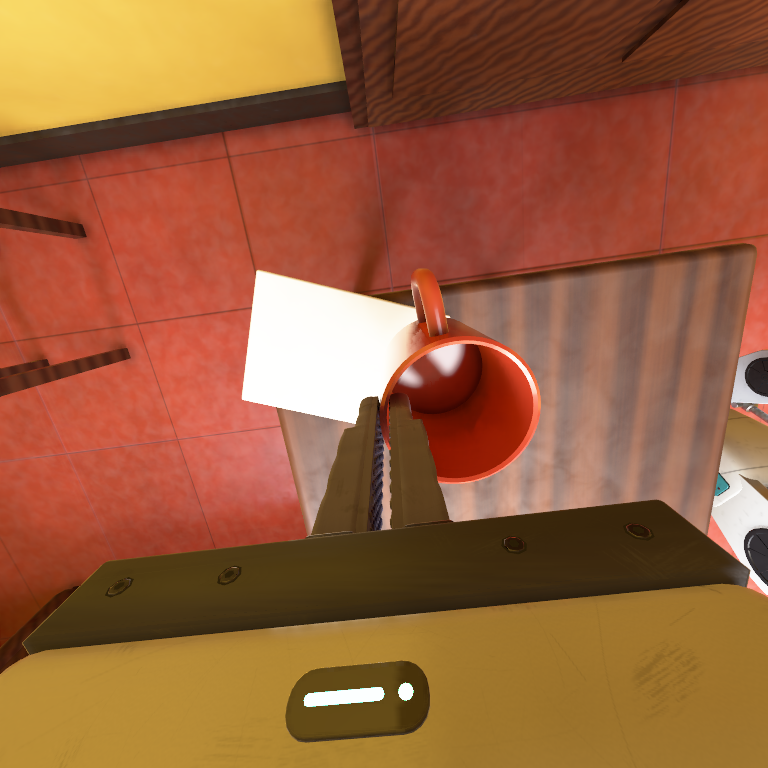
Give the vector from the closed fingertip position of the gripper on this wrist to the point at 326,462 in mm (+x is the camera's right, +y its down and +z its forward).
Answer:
(-70, 75, 185)

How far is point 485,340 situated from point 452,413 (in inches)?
4.52

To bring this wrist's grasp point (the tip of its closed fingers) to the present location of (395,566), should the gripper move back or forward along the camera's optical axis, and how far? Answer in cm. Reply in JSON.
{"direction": "back", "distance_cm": 14.3}

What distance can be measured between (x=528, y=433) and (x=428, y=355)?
0.103 m

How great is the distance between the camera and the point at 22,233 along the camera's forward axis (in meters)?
1.005

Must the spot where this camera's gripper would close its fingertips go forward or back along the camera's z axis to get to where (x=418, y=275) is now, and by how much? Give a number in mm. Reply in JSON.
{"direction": "back", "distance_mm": 23}

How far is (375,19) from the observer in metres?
0.546

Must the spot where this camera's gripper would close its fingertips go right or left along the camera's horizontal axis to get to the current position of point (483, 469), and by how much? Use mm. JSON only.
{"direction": "right", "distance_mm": 59}

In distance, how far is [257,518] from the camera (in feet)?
4.279

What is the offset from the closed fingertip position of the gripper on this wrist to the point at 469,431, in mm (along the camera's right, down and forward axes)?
(61, 17, 34)

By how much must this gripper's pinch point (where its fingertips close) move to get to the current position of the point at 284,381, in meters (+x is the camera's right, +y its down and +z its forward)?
(-0.109, -0.021, 0.151)

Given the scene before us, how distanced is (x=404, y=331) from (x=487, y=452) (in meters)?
0.102

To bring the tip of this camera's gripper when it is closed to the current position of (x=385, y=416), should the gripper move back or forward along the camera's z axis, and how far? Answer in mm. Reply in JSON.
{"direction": "back", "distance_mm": 23}

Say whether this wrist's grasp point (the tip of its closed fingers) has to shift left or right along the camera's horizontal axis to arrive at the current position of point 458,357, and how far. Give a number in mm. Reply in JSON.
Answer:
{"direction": "right", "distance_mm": 58}

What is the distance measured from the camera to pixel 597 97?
0.914m

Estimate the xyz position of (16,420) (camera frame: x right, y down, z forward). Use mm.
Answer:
(-1310, 130, 1180)

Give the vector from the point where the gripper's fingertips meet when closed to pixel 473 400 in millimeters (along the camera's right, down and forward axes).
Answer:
(71, -5, 62)

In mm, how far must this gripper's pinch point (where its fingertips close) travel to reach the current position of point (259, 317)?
203

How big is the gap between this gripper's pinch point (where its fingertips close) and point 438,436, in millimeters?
59

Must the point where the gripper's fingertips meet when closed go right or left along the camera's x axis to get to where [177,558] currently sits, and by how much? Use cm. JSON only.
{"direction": "left", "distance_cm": 4.9}
